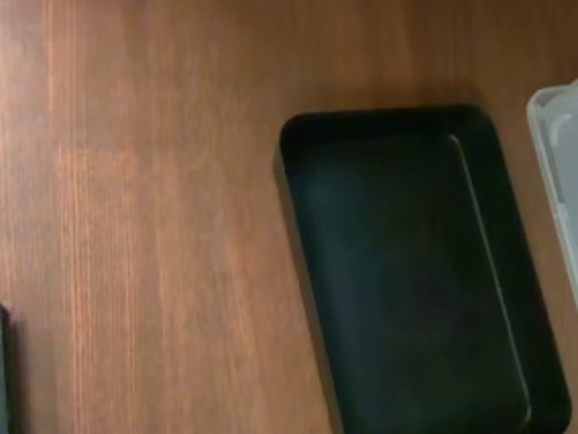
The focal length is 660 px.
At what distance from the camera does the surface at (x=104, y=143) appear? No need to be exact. 47 cm
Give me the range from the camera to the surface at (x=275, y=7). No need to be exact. 54 cm
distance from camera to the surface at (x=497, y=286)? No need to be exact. 52 cm
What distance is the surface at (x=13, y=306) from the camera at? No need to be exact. 43 cm
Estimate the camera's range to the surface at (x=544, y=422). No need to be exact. 49 cm
